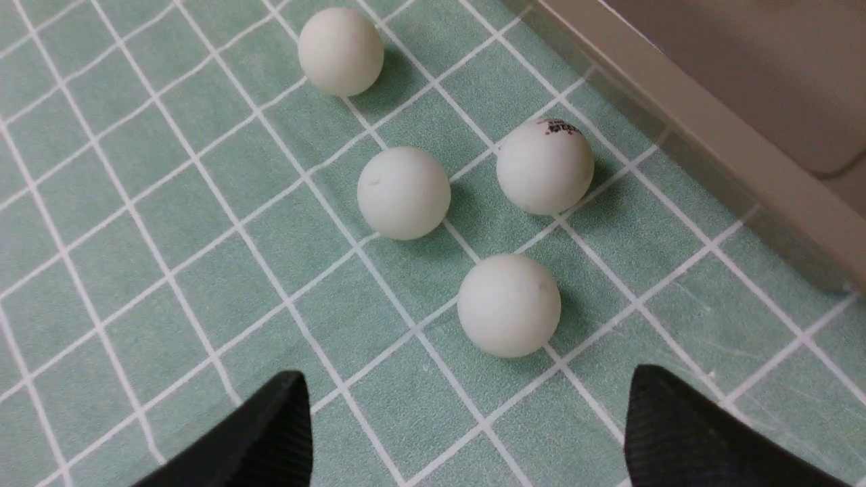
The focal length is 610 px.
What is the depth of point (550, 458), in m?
0.235
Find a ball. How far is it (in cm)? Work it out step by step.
Position in the image: (509, 303)
Opposite edges: (457, 306), (560, 306)
Span in the image = 560 - 457 = 103 px
True span ≈ 3.9 cm
Depth = focal length · true span / span in the image = 610 · 3.9 / 103 = 23.1 cm
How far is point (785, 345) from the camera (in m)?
0.238
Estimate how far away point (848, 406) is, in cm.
22.7
